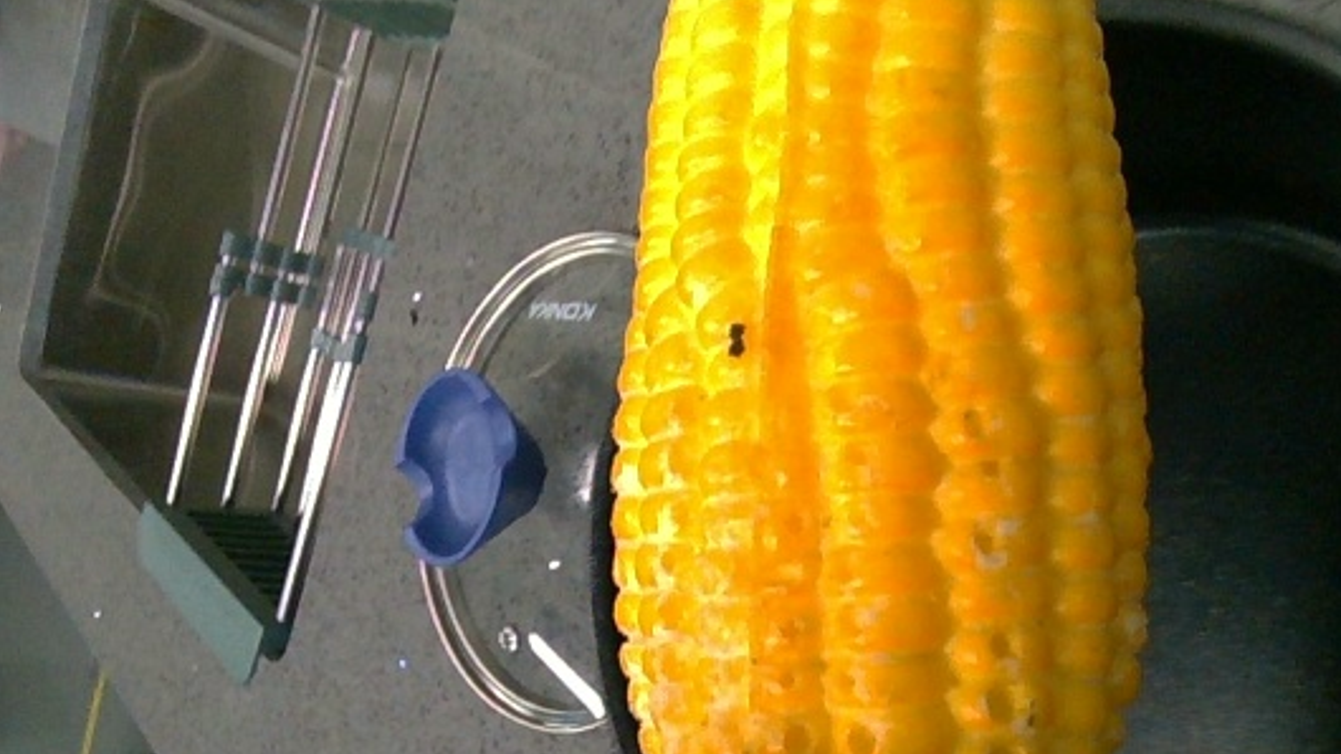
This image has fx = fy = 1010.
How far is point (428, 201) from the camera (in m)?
0.434
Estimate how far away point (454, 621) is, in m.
0.390
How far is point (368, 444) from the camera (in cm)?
45.4
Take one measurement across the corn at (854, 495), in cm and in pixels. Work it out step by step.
True size ≈ 4.2 cm
Edge pixels: (613, 495), (1147, 495)
Apparent size = 1147 - 613 = 534 px
